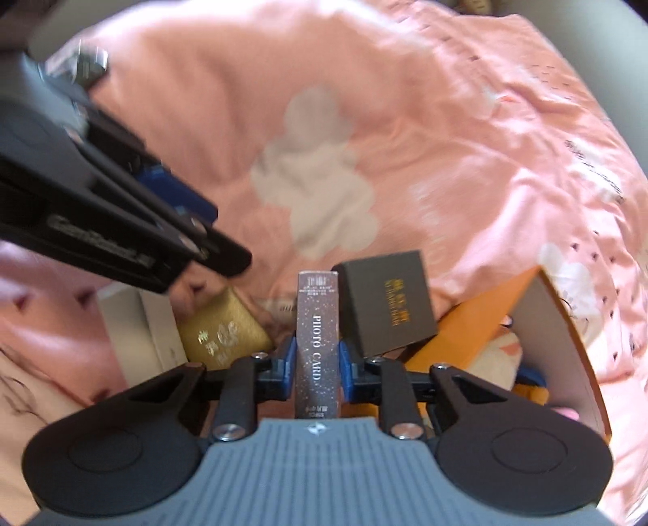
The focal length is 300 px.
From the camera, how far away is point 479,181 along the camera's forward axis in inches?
11.58

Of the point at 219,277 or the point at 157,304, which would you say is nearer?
the point at 157,304

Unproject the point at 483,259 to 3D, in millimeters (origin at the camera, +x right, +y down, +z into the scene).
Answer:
(166, -13, 276)

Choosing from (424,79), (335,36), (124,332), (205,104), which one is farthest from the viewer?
(424,79)

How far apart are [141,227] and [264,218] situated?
17.2 centimetres

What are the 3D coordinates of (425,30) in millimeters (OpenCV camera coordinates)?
(168, -380, 343)

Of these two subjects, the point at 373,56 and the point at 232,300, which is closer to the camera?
the point at 232,300

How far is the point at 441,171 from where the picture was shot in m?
0.285

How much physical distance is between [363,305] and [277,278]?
7.5 cm

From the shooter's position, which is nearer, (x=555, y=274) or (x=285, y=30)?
(x=285, y=30)

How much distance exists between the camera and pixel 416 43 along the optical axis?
27.3 cm

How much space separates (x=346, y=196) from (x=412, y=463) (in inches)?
9.77

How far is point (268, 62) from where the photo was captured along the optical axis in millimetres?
190

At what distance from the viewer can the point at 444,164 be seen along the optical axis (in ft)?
0.947

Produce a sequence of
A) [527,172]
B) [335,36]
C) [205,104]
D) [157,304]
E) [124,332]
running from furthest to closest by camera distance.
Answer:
[527,172]
[335,36]
[205,104]
[157,304]
[124,332]

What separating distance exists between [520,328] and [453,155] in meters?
0.193

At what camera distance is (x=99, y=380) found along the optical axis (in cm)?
13.3

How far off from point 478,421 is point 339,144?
267 millimetres

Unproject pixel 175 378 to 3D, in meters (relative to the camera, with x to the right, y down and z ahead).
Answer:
(-0.041, 0.031, 0.077)

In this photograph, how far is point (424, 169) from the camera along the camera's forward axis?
0.285m

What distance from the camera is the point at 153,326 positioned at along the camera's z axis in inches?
5.61

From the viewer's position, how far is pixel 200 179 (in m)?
0.206

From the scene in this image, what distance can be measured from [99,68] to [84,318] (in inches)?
6.52
